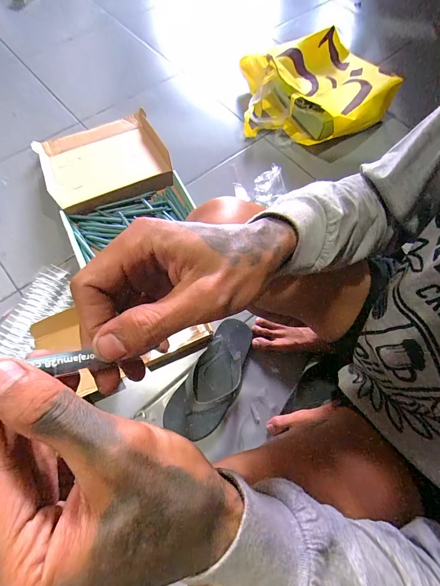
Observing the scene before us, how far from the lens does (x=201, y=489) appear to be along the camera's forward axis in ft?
0.41

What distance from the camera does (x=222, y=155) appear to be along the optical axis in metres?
1.24

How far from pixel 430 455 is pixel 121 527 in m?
0.31

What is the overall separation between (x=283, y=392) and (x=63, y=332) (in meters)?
0.49

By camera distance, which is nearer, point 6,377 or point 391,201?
point 6,377

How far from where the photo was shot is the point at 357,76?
81.5 cm

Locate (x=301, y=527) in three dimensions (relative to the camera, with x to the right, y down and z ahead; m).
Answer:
(0.046, 0.134, 0.161)

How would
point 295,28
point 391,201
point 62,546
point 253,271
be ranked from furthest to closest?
point 295,28
point 391,201
point 253,271
point 62,546

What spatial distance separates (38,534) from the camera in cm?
10.2

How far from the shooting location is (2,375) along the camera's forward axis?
116mm

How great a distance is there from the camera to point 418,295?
27.0cm

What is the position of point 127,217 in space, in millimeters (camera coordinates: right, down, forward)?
(-231, -189, 706)

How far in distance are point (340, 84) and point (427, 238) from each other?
2.571 ft

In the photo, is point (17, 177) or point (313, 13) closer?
point (17, 177)

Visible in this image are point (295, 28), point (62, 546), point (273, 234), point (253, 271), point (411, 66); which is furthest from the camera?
point (295, 28)

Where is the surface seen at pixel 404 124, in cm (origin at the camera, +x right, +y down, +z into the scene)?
(58.5, -53.6, 90.0)

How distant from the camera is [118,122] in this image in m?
0.82

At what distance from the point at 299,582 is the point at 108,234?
70.4cm

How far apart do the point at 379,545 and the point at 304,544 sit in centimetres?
9.1

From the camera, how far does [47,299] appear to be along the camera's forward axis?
0.65 metres

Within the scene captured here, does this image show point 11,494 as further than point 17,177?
No

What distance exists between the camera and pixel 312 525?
0.16m

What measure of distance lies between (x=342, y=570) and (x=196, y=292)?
176 millimetres
